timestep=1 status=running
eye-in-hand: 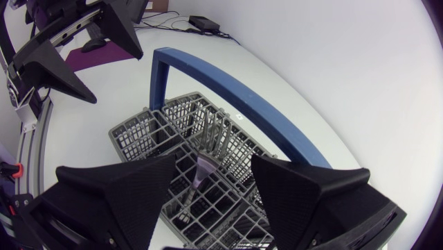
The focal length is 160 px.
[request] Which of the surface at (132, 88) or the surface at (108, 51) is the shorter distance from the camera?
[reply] The surface at (132, 88)
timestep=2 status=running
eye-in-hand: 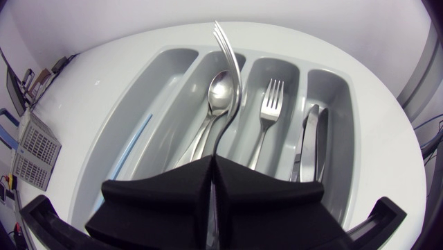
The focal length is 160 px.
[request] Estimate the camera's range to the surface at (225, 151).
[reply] 0.130 m
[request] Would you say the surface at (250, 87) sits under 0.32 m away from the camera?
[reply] Yes
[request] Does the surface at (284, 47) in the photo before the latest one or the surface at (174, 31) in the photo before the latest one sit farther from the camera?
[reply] The surface at (174, 31) in the photo before the latest one
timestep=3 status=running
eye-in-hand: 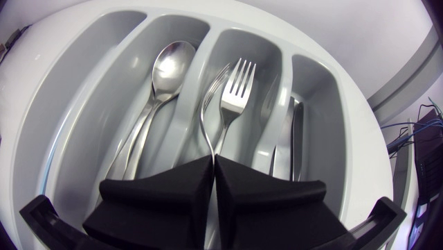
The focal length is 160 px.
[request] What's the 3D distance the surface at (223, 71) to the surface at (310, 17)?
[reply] 0.354 m
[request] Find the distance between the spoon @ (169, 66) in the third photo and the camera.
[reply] 0.141 m
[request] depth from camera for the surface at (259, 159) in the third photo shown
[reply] 0.105 m
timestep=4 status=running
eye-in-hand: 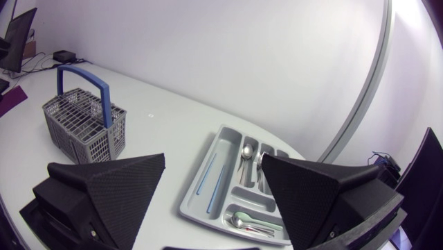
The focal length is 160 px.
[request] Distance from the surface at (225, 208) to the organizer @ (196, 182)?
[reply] 0.089 m
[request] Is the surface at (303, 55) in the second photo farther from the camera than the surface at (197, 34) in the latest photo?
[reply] No
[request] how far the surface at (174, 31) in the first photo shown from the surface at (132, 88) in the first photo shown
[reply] 0.563 m
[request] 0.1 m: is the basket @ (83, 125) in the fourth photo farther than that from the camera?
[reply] Yes
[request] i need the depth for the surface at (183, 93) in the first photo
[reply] 0.422 m
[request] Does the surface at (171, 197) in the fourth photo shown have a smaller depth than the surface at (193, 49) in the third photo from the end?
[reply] No
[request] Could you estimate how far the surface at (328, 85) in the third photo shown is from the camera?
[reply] 0.127 m
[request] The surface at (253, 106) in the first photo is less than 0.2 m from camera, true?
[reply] Yes
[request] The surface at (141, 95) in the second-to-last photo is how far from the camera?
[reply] 0.142 m
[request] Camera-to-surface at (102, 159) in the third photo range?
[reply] 0.106 m
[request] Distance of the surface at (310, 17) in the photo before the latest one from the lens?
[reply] 0.295 m
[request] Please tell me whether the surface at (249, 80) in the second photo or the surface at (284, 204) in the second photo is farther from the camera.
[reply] The surface at (249, 80) in the second photo
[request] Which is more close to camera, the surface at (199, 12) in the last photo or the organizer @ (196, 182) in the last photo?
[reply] The organizer @ (196, 182) in the last photo
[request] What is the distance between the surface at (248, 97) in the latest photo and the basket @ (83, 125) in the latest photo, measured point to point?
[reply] 0.694 m
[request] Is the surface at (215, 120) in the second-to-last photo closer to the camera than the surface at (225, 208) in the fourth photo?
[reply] Yes
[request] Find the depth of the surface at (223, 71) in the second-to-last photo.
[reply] 0.151 m
